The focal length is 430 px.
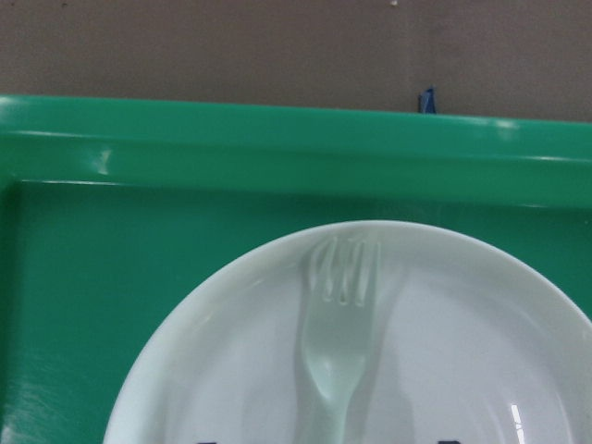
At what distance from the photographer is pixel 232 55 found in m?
0.17

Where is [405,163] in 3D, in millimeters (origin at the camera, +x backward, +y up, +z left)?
(-141, 20, -36)

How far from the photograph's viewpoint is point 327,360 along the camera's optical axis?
15.4 cm

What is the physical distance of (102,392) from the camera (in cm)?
16.1

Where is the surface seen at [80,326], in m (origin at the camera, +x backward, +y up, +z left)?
(-0.163, -0.039, 0.082)

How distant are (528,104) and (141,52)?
0.16m

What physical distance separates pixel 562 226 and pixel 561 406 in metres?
0.07

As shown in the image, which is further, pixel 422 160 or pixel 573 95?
pixel 573 95

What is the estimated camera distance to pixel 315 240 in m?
0.14

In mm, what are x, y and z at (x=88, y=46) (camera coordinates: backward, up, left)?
(-174, 72, 84)

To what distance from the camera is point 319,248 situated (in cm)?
14.7

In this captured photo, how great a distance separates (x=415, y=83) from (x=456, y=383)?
0.381 ft

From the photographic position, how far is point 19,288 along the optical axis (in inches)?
6.43

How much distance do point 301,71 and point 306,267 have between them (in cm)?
8.0

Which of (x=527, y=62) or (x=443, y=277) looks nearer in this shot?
(x=443, y=277)

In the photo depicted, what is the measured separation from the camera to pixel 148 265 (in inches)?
6.47

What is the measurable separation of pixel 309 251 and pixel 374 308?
0.108 feet

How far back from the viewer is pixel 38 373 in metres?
0.16

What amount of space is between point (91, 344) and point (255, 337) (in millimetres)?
64

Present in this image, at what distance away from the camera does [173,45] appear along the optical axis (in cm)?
17.4
